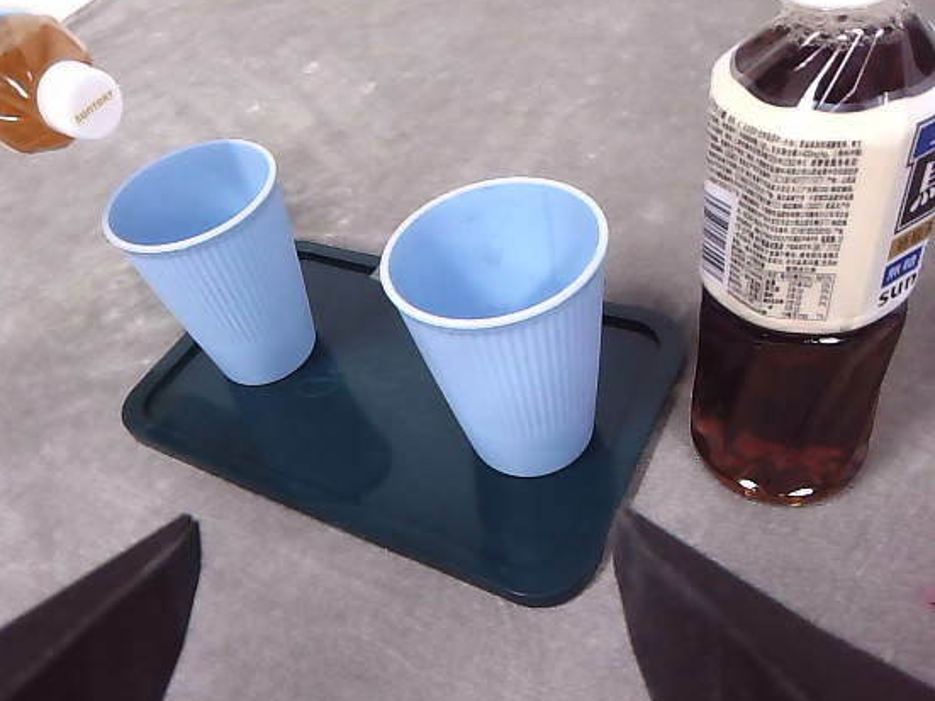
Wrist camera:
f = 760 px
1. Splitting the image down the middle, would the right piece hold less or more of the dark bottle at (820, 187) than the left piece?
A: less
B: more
B
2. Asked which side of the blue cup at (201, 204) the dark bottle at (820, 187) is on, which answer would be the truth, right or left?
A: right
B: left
A
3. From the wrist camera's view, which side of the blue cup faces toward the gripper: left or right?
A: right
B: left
A
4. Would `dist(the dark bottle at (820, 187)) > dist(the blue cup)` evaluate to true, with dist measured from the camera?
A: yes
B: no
B
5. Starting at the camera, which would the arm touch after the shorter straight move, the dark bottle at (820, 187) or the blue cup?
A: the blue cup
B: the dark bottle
B
